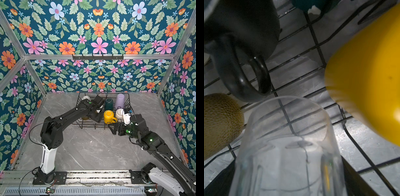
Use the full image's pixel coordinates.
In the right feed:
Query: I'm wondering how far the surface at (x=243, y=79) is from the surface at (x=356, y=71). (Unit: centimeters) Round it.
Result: Around 7 cm.
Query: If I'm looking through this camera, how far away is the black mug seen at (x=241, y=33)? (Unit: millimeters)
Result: Depth: 70 mm.
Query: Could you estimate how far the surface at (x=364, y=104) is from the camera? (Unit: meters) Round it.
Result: It's roughly 0.06 m from the lens.
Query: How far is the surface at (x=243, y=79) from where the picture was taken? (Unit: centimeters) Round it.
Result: Approximately 7 cm.
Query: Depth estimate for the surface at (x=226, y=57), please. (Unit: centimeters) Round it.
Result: Depth: 6 cm.
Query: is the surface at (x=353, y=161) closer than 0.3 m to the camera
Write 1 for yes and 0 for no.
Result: 1
